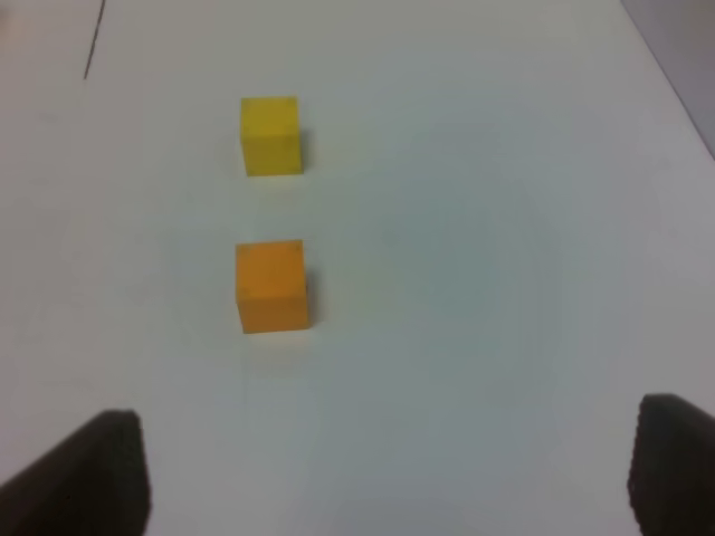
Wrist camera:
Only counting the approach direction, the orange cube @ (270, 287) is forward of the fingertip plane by 25.2 centimetres.
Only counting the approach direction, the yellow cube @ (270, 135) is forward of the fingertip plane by 36.3 centimetres.
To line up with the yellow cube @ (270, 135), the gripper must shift left.
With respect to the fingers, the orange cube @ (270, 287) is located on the left.
